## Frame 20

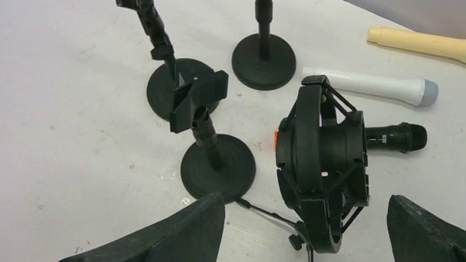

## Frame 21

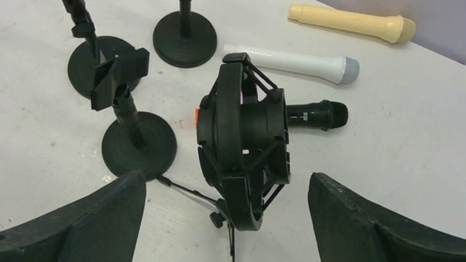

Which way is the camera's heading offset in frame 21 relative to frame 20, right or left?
right
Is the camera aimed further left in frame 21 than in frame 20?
no
